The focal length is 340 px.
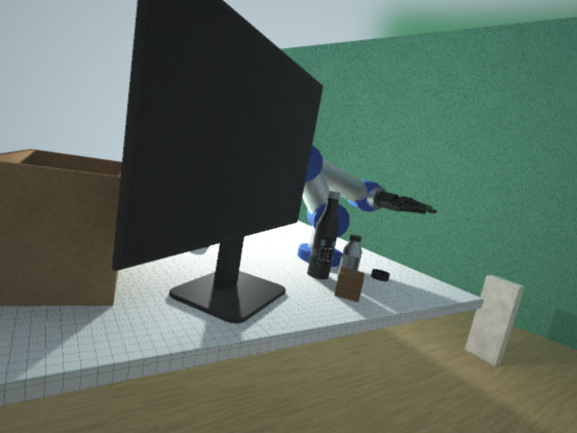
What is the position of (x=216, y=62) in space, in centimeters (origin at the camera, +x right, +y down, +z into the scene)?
(-10.6, -22.5, 49.6)

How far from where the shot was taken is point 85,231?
52.8 cm

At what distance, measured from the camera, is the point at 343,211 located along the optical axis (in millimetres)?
1013

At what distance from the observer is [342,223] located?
3.345 ft

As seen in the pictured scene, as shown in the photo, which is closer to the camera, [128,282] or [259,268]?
[128,282]

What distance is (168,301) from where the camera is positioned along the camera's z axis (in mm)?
625

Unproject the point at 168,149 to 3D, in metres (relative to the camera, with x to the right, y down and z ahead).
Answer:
(-0.159, -0.089, 0.449)

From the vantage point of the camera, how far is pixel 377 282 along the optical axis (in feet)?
3.179

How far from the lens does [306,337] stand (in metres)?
0.623

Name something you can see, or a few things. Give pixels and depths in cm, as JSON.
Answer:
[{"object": "cube", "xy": [349, 284], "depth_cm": 79.6}, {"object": "monitor", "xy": [209, 142], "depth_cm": 52.5}, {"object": "bottle", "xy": [351, 253], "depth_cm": 89.9}]

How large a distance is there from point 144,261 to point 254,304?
0.264m

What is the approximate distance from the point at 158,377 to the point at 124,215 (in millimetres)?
1394

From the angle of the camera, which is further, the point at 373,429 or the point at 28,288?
the point at 373,429

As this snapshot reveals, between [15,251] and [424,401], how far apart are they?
1869 millimetres

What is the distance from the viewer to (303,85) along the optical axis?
0.790 metres

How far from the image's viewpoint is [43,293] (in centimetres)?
52.4

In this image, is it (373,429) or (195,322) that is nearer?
(195,322)

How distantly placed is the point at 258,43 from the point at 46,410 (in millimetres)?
1473
